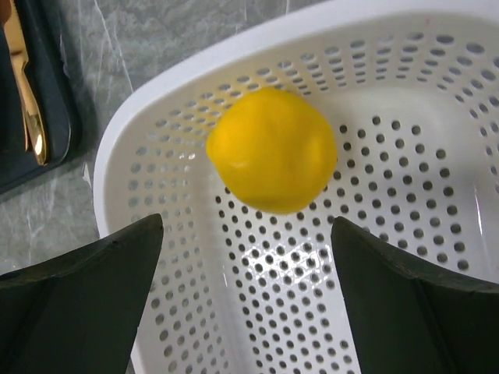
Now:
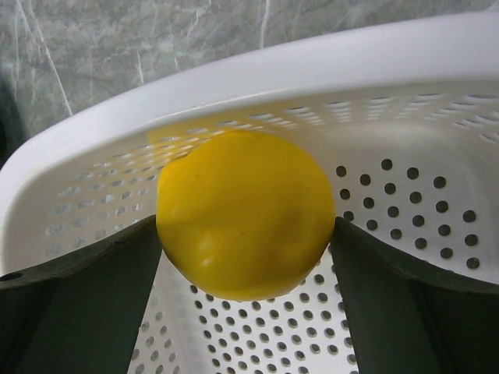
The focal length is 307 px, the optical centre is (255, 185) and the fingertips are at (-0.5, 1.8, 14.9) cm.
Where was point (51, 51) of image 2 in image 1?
[126, 62]
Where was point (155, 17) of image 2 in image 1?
[206, 32]
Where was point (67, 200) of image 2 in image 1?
[148, 145]
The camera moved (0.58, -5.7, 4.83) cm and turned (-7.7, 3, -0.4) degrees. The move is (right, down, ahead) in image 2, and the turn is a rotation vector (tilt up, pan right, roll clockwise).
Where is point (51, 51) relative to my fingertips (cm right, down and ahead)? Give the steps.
In image 1: (126, 62)
Lens distortion: small
Without the rotation = (126, 62) rotated by (7.7, -3, 0.4) degrees = (98, 6)
Disparity in x = 98 - 51 = 47 px
Pixels from centre = 98 - 255 = -157 px
Depth = (focal length × move right - pixels from centre × move ahead) / disparity = (307 × 0.58 - (-157) × 4.83) / 47 = (178.06 - (-758.31)) / 47 = 936.37 / 47 = 19.9 cm
Right of the camera ≈ -13.4 cm
Down from the camera ≈ -8.8 cm
From the fingertips = (right, down, depth) - fingertips = (-13.4, -8.8, 19.9) - (-0.5, 1.8, 14.9) = (-12.9, -10.6, 5.0) cm
Between the fingers? no
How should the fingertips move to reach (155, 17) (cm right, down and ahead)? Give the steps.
In image 1: (206, 32)
Lens distortion: small
Without the rotation = (206, 32) rotated by (7.7, -3, 0.4) degrees = (186, -26)
Disparity in y = -26 - 17 = -43 px
Pixels from centre = -26 - 185 = -211 px
Depth = (focal length × move down - pixels from centre × move ahead) / disparity = (307 × (-5.7) - (-211) × 4.83) / (-43) = (-1749.9 - (-1019.13)) / (-43) = -730.77 / (-43) = 17.0 cm
Right of the camera = (x - centre x) × depth / focal length = (155 - 255) × 17.0 / 307 = -5.5 cm
Down from the camera = (y - centre y) × depth / focal length = (17 - 185) × 17.0 / 307 = -9.3 cm
From the fingertips = (right, down, depth) - fingertips = (-5.5, -9.3, 17.0) - (-0.5, 1.8, 14.9) = (-5.0, -11.1, 2.1) cm
Between the fingers? no
